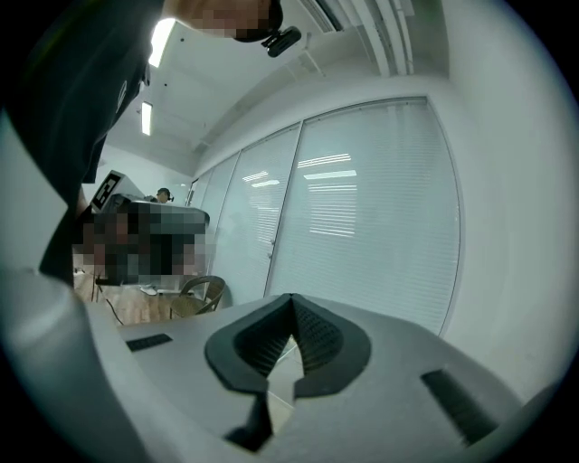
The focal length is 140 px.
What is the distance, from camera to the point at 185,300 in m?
1.131

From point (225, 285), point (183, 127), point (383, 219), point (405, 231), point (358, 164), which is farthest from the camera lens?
point (183, 127)

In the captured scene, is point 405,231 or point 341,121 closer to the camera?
point 405,231

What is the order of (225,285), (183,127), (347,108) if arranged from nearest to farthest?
1. (347,108)
2. (225,285)
3. (183,127)

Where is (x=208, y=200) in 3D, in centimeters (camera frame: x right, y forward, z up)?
(-150.6, 230.8, 52.6)

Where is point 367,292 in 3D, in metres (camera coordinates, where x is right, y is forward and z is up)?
(0.397, 0.597, -0.325)

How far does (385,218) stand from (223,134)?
4.145m

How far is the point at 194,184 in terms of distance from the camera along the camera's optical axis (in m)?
3.956

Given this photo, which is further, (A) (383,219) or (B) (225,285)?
(B) (225,285)

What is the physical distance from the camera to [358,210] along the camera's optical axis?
2.371 ft

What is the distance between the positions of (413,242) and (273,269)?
2.931 ft

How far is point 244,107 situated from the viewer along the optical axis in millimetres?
2245

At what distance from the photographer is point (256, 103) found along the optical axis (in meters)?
2.139

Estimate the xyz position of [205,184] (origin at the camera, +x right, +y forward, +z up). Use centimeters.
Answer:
(-186.6, 270.6, 97.5)

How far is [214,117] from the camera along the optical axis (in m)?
2.452

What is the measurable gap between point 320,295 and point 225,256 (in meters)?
1.171

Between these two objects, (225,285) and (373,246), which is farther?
(225,285)

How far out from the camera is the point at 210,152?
3329 millimetres

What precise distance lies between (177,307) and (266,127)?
2352mm

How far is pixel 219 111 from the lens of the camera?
2.292m

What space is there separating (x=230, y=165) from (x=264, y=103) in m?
1.328

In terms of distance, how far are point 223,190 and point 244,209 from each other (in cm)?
81.0

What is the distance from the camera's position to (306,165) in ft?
3.397
